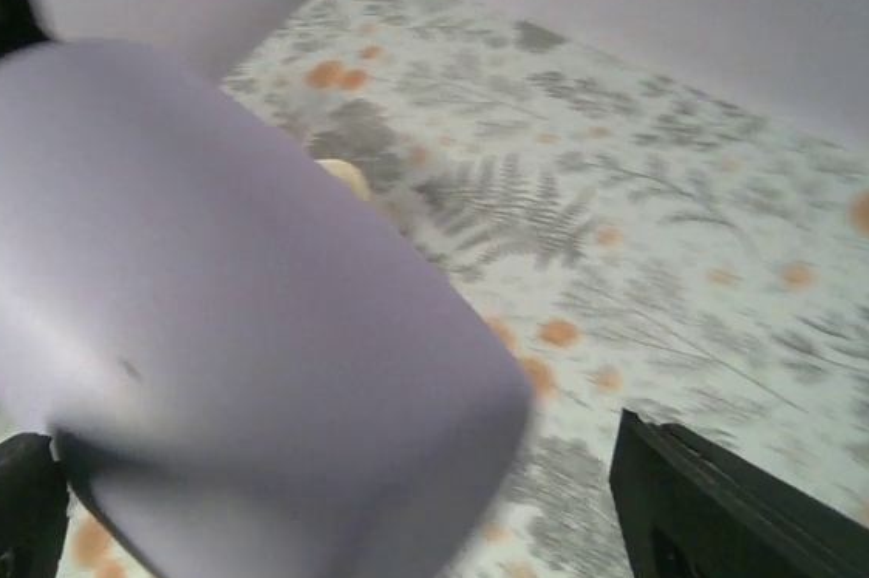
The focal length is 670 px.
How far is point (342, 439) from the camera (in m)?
0.077
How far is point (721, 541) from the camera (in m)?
0.075
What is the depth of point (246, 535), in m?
0.078
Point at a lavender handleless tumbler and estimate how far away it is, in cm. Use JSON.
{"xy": [204, 325], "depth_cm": 8.5}
